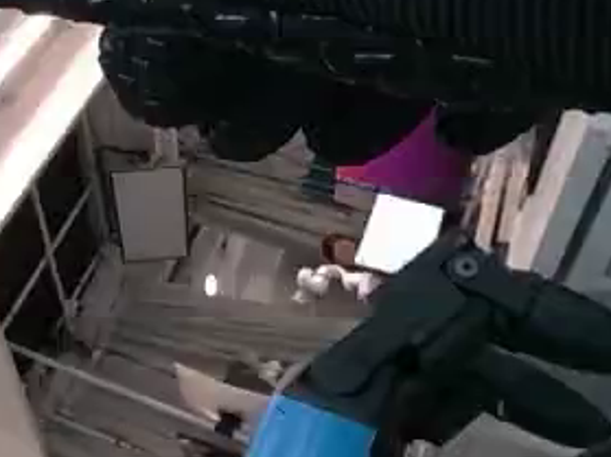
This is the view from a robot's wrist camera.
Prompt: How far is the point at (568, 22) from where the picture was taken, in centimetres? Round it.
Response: 7 centimetres

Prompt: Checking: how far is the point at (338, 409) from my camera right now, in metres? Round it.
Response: 0.20 metres

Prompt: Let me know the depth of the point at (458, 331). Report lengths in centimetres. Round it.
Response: 23 centimetres

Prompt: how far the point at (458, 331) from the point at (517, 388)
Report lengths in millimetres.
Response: 29 millimetres

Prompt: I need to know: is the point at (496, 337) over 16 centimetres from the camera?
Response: yes

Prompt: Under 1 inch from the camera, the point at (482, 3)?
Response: no

